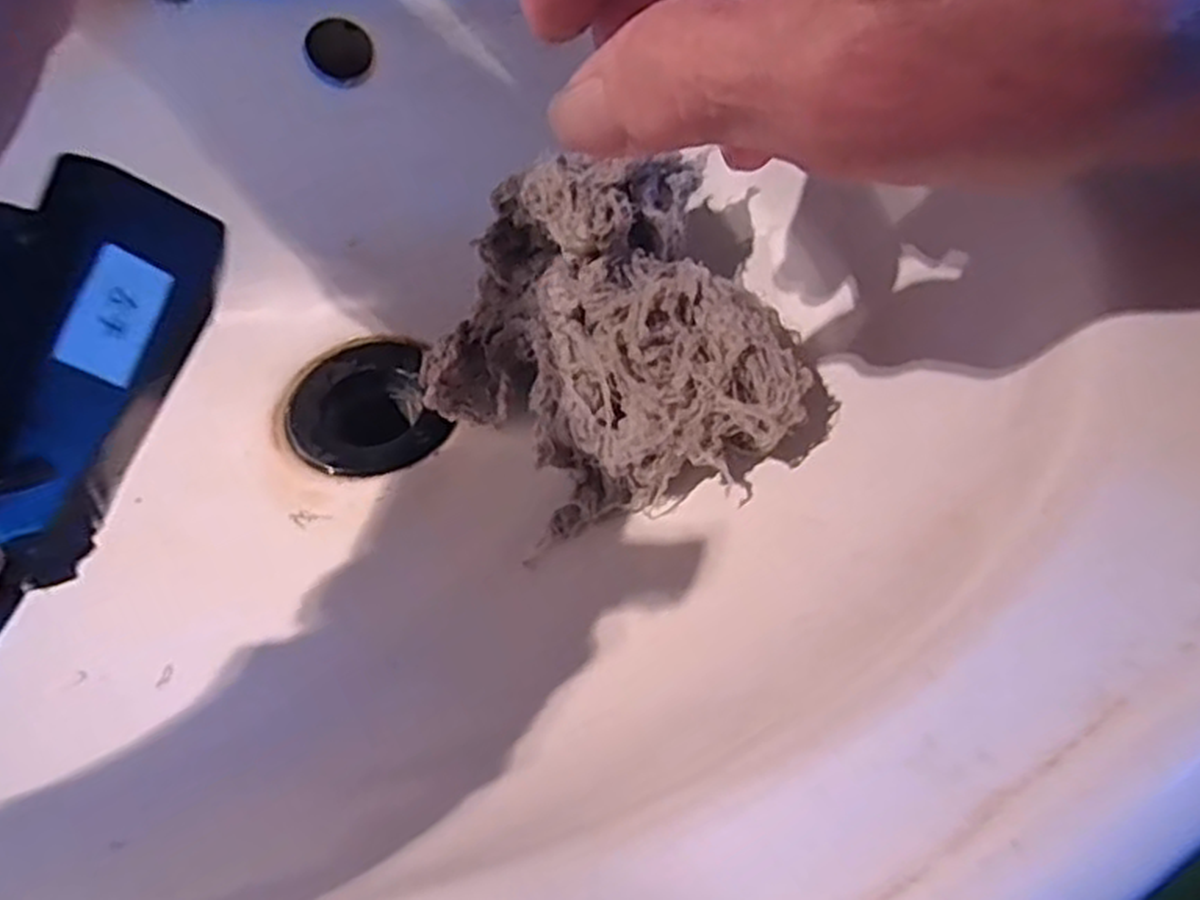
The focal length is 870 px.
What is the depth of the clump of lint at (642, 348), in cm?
26.3
